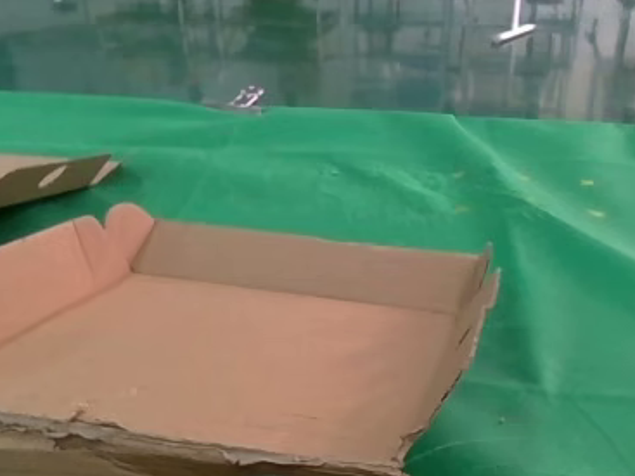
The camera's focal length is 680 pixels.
[request] is the spot at x=483, y=12 further away than 200 centimetres from cam
[reply] yes
[request] How far away from the viewer does the spot at x=622, y=32 sit?
[reply] approx. 345.2 centimetres
[request] Please report the distance between the lens and the spot at x=348, y=42.
[reply] approx. 345.7 centimetres
[request] Where along the depth axis is the spot at x=336, y=388, counting from the camera?
[reply] approx. 32.5 centimetres
[request] What's the camera depth reading for the spot at x=68, y=213?
[reply] approx. 54.5 centimetres
[request] depth from camera for the spot at x=83, y=438
[reply] approx. 29.4 centimetres
